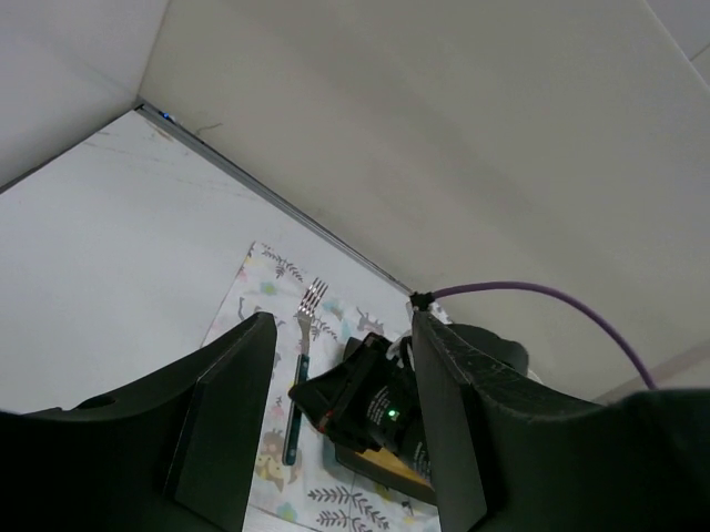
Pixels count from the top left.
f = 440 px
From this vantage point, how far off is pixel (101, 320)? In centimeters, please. The depth is 43.9 centimeters.
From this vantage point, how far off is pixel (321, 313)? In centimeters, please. The depth is 65.2 centimeters.
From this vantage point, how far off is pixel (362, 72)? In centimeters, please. The depth is 63.2 centimeters.
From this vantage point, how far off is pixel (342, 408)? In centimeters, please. The depth is 35.8 centimeters.
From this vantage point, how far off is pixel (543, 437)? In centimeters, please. The depth is 4.6 centimeters.
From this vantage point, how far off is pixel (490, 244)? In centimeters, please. The depth is 79.6 centimeters.
